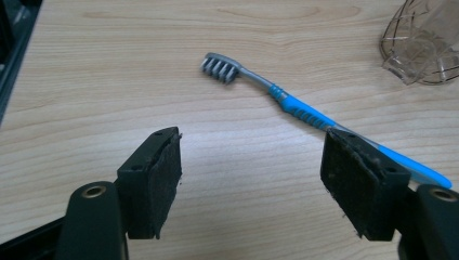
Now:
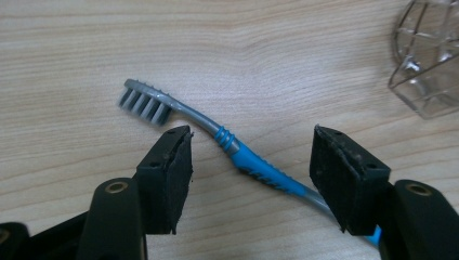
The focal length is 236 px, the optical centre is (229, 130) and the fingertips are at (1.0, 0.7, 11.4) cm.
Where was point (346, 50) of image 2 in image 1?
[350, 50]
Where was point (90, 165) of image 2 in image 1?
[176, 106]
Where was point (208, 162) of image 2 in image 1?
[262, 109]
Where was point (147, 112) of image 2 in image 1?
[223, 72]
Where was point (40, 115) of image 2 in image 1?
[141, 74]
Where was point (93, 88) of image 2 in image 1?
[179, 60]
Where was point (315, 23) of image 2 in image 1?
[328, 34]
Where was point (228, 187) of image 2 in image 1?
[278, 125]
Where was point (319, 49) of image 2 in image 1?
[332, 49]
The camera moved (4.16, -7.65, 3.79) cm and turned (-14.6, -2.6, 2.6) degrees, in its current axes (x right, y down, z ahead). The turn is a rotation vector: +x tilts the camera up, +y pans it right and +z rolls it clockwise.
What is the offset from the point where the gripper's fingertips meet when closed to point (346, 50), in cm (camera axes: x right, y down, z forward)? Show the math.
In image 1: (350, 50)
Lens distortion: small
Without the rotation = (350, 50) rotated by (14.6, 2.6, -2.6) degrees = (376, -36)
Parallax in y = -36 - 50 = -86 px
Pixels from centre = -36 - 130 = -166 px
Depth = (focal length * move down - pixels from centre * move ahead) / parallax = (236 * (-7.65) - (-166) * 3.79) / (-86) = (-1805.4 - (-629.14)) / (-86) = -1176.26 / (-86) = 13.7 cm
Right of the camera = (x - centre x) * depth / focal length = (346 - 229) * 13.7 / 236 = 6.8 cm
Down from the camera = (y - centre y) * depth / focal length = (50 - 130) * 13.7 / 236 = -4.6 cm
Offset = (right, down, depth) - fingertips = (6.8, -4.6, 13.7) - (1.0, 0.7, 11.4) = (5.8, -5.3, 2.3) cm
If I closed now, would that point be between the fingertips? no
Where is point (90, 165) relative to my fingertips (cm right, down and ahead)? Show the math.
In image 1: (176, 106)
Lens distortion: small
Without the rotation = (176, 106) rotated by (14.6, 2.6, -2.6) degrees = (182, 45)
Parallax in y = 45 - 165 = -120 px
Pixels from centre = 45 - 130 = -85 px
Depth = (focal length * move down - pixels from centre * move ahead) / parallax = (236 * (-7.65) - (-85) * 3.79) / (-120) = (-1805.4 - (-322.15)) / (-120) = -1483.25 / (-120) = 12.4 cm
Right of the camera = (x - centre x) * depth / focal length = (90 - 229) * 12.4 / 236 = -7.3 cm
Down from the camera = (y - centre y) * depth / focal length = (165 - 130) * 12.4 / 236 = 1.8 cm
Offset = (right, down, depth) - fingertips = (-7.3, 1.8, 12.4) - (1.0, 0.7, 11.4) = (-8.3, 1.1, 1.0) cm
If I closed now, would that point be between the fingertips? no
